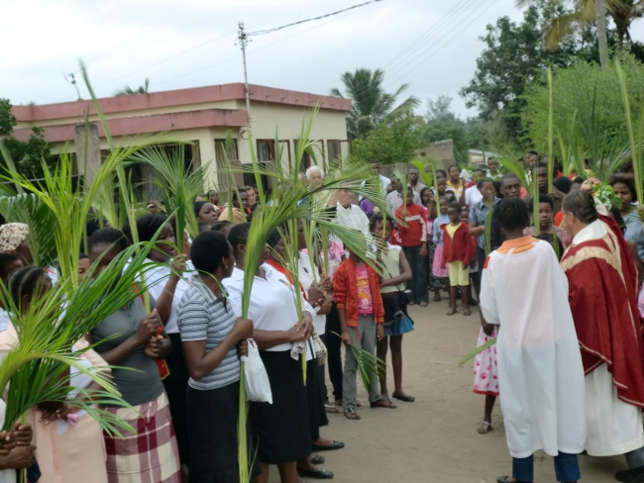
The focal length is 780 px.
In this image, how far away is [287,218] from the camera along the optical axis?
4176mm

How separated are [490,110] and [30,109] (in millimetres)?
18353

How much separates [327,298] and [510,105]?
23.8 metres

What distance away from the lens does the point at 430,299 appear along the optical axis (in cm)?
1205

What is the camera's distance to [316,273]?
586 centimetres

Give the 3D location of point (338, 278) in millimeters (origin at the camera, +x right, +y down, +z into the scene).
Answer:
(137, 311, 6508)

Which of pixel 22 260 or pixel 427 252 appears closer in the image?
pixel 22 260

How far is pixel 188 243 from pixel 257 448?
6.73 ft

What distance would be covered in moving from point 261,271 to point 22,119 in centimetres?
1798

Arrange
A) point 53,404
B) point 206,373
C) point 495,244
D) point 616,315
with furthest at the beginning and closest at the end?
1. point 495,244
2. point 616,315
3. point 206,373
4. point 53,404

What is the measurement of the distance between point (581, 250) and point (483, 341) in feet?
4.21

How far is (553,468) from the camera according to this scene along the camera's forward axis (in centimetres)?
529

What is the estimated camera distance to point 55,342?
279 cm

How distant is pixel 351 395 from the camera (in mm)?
6602

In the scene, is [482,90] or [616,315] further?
[482,90]

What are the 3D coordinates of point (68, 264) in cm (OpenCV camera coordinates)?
(-121, 11, 373)

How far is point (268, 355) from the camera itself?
4664 millimetres

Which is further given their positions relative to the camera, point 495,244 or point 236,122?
point 236,122

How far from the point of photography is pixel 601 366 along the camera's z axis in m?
4.95

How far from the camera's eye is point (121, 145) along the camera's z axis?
423 centimetres

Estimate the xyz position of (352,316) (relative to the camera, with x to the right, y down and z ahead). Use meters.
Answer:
(0.25, 0.62, 6.45)

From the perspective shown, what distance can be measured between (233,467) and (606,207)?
3015 mm

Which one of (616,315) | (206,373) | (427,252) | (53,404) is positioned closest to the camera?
(53,404)
